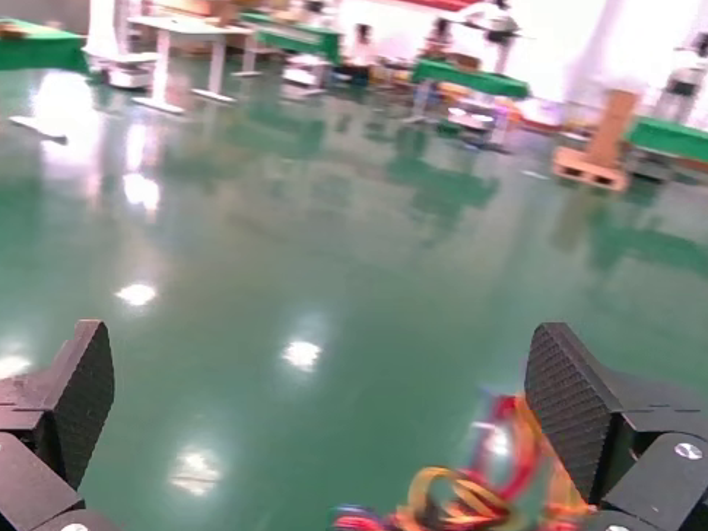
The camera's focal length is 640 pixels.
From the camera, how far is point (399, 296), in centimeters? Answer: 282.5 cm
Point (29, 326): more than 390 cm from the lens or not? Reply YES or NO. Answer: NO
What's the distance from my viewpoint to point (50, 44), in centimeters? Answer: 356.7 cm
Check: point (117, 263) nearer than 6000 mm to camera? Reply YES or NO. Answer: YES
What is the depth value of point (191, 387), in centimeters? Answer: 198.3 cm
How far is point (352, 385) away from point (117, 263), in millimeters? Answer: 1136 mm
